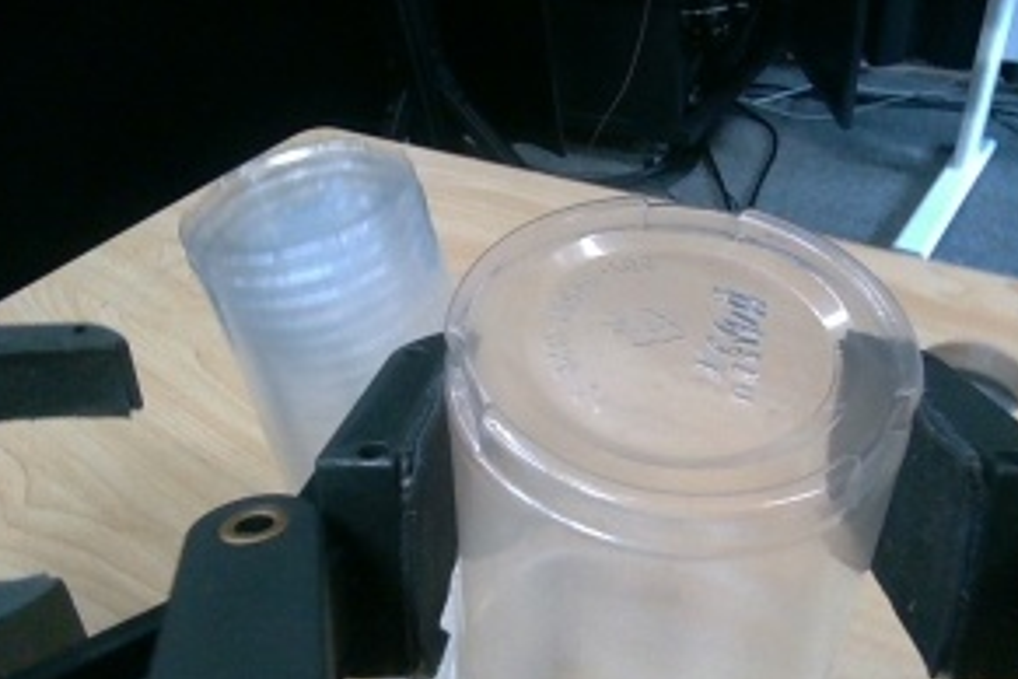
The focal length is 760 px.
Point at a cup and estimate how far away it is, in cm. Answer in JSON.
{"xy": [687, 358], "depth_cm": 8.6}
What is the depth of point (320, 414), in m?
0.166
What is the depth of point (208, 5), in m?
1.128
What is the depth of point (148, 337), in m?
0.443
